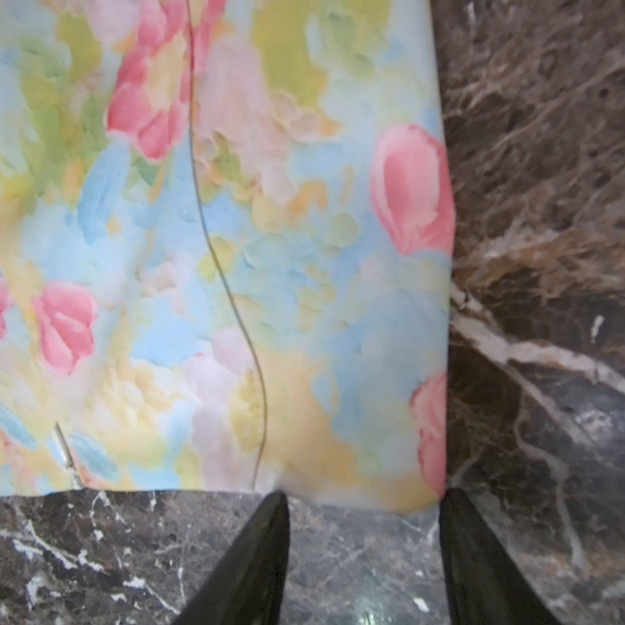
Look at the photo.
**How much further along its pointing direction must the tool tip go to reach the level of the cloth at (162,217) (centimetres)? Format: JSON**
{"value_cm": 3.9}

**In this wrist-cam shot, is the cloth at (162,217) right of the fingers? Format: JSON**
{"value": false}

